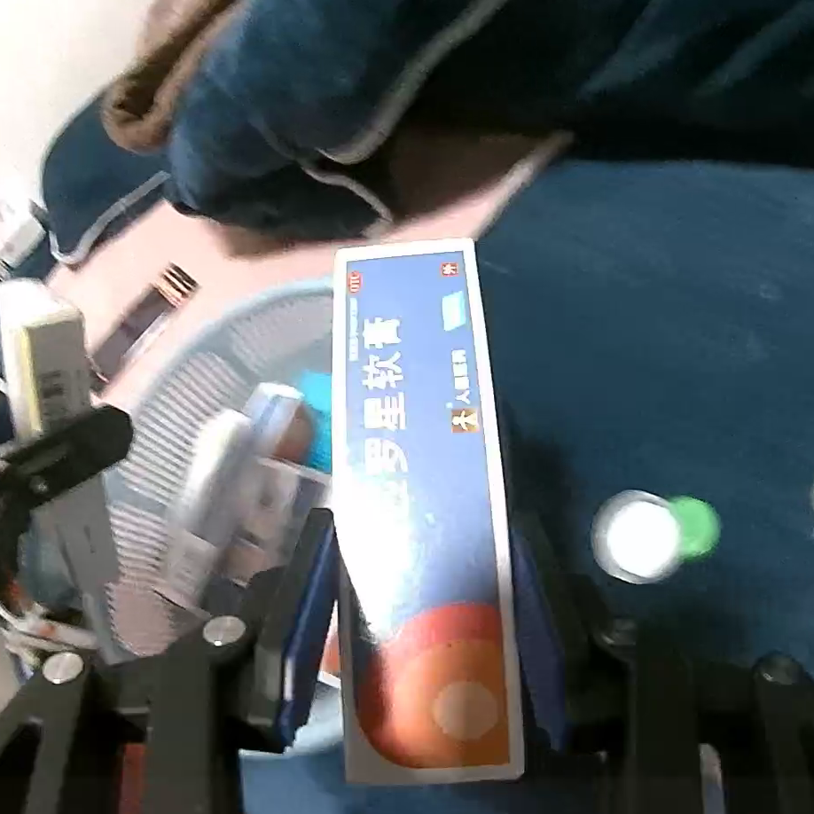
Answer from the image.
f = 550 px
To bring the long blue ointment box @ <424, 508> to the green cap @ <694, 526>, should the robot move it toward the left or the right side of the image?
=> Right.
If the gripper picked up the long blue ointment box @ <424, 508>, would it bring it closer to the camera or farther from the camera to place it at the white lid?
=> Farther.
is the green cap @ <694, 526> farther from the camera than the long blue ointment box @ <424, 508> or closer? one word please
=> Farther.
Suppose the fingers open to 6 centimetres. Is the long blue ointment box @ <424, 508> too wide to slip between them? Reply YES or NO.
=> NO.
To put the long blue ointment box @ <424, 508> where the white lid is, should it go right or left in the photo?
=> Right.
